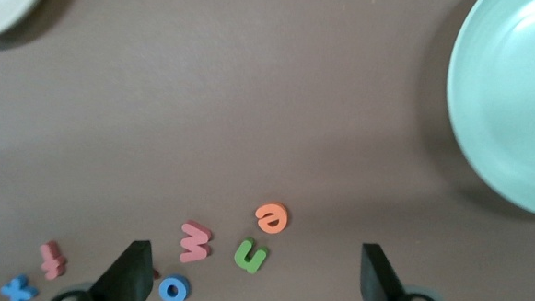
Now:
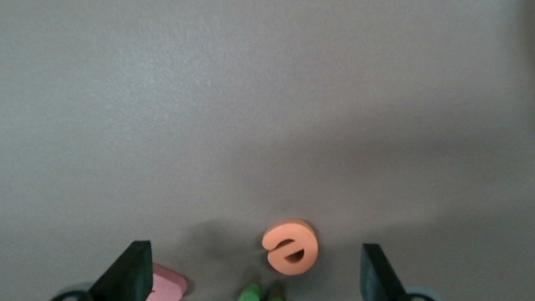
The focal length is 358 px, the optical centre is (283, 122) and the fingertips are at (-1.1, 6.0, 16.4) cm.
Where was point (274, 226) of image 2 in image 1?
[262, 205]
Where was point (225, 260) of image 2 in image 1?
[232, 222]
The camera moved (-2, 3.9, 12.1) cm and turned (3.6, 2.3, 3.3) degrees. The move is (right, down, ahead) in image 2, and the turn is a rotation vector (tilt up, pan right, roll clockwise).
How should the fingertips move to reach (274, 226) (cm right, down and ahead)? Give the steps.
Match in image 1: (262, 205)
Lens distortion: small
Without the rotation = (262, 205) rotated by (-3.6, -2.3, -3.3) degrees = (253, 231)
Disparity in x = 253 - 274 = -21 px
Pixels from centre = 253 - 283 = -30 px
Depth = (focal length * move right - pixels from centre * move ahead) / disparity = (358 * (-2) - (-30) * 12.1) / (-21) = (-716 - (-363)) / (-21) = -353 / (-21) = 16.8 cm
Right of the camera = (x - centre x) * depth / focal length = (274 - 283) * 16.8 / 358 = -0.4 cm
Down from the camera = (y - centre y) * depth / focal length = (226 - 122) * 16.8 / 358 = 4.9 cm
Offset = (right, down, depth) - fingertips = (-0.4, 4.9, 16.8) - (-1.1, 6.0, 16.4) = (0.7, -1.1, 0.4) cm
Between the fingers? maybe
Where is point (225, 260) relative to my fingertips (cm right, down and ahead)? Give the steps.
Match in image 1: (232, 222)
Lens distortion: small
Without the rotation = (232, 222) rotated by (-3.6, -2.3, -3.3) degrees = (223, 251)
Disparity in y = 251 - 260 = -9 px, too small to triangulate
Estimated depth ≈ 18.0 cm
Right of the camera = (x - centre x) * depth / focal length = (225 - 283) * 18.0 / 358 = -2.9 cm
Down from the camera = (y - centre y) * depth / focal length = (260 - 122) * 18.0 / 358 = 6.9 cm
Offset = (right, down, depth) - fingertips = (-2.9, 6.9, 18.0) - (-1.1, 6.0, 16.4) = (-1.8, 0.9, 1.6) cm
Between the fingers? no
